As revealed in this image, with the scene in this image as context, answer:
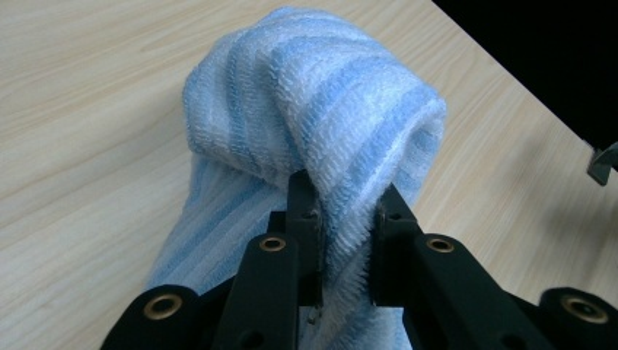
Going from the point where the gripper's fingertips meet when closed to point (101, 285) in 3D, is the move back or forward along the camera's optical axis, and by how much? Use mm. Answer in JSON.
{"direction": "forward", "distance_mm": 49}

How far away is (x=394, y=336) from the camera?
8.6 cm

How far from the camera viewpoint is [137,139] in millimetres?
199

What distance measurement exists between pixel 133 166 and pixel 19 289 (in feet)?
0.260

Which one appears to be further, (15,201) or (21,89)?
(21,89)

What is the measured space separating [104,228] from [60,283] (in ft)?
0.105

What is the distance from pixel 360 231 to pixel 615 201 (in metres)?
0.376

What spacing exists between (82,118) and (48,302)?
0.106 m

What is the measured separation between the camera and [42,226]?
0.542 feet

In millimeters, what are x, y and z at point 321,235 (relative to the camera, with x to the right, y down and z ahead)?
(3, 16, 85)

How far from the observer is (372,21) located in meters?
0.325

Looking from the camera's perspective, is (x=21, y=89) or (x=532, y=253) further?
(x=532, y=253)

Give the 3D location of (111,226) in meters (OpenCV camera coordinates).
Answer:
(-0.110, 0.029, 0.174)

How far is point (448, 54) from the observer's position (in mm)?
339

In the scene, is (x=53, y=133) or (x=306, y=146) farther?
(x=53, y=133)

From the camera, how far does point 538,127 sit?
330mm

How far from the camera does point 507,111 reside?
32.6 cm

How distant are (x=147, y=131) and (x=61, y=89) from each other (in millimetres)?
58

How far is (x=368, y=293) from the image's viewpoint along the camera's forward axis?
0.275 feet

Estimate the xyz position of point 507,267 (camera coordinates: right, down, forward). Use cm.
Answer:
(15.5, 7.2, 24.4)

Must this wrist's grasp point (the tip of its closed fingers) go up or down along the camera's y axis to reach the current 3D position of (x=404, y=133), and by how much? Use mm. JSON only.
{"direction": "up", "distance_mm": 19}

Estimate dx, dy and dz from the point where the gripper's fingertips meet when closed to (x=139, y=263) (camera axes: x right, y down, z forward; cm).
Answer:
(-10.2, 4.0, 5.8)

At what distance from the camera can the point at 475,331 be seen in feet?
0.157

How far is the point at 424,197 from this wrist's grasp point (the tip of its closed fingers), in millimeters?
158

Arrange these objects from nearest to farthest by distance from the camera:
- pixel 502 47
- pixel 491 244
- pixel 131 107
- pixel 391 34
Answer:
pixel 131 107 < pixel 491 244 < pixel 391 34 < pixel 502 47

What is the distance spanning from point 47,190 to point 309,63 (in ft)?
0.559

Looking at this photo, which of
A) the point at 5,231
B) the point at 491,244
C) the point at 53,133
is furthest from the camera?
the point at 491,244
